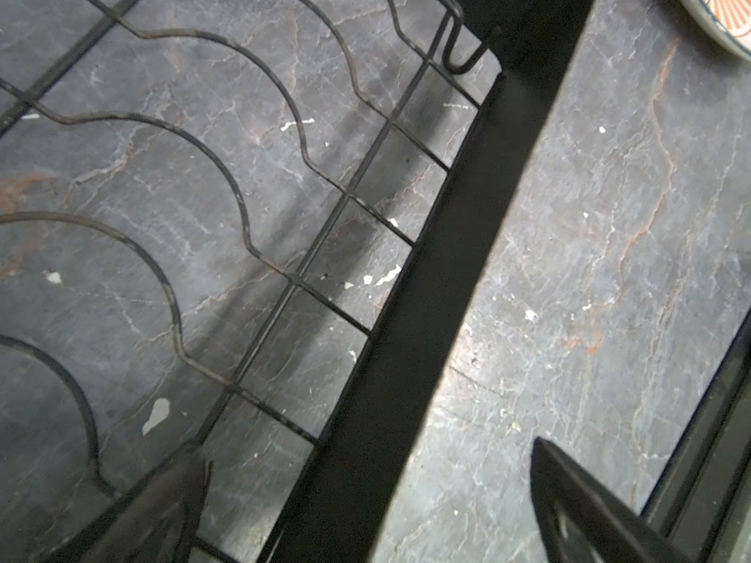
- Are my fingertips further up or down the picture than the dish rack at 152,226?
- Down.
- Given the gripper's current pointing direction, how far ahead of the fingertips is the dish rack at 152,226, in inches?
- 2.1 inches.
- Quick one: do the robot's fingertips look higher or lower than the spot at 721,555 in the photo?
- Higher.
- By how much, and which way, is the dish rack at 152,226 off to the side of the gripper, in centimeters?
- Left: 7.8 centimeters.
